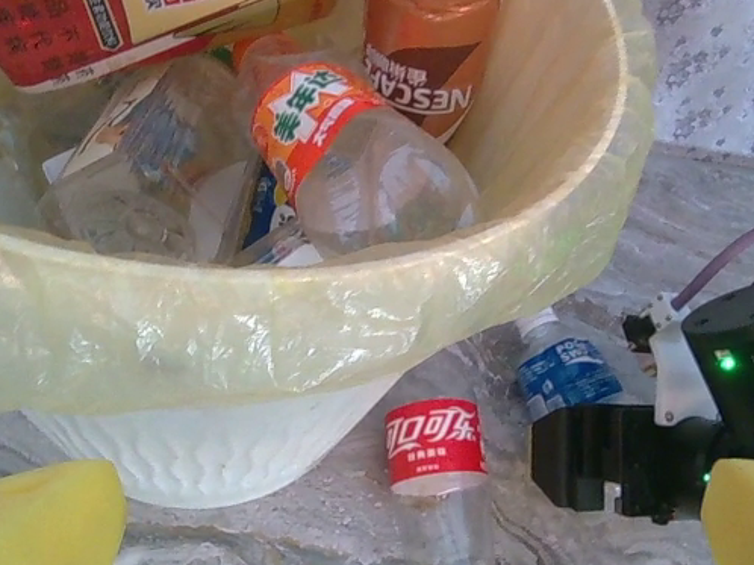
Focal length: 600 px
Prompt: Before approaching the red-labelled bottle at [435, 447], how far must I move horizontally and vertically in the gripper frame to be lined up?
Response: 0.6 inches right and 7.2 inches down

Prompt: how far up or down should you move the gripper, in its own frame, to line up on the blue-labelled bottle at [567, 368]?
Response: 6.6 inches down

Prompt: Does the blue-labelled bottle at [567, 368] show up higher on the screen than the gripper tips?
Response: yes

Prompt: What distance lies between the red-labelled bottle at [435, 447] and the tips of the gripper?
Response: 11.0 inches

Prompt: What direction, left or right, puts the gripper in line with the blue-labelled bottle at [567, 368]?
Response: right

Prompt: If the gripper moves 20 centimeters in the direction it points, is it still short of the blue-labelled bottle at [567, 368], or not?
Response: yes

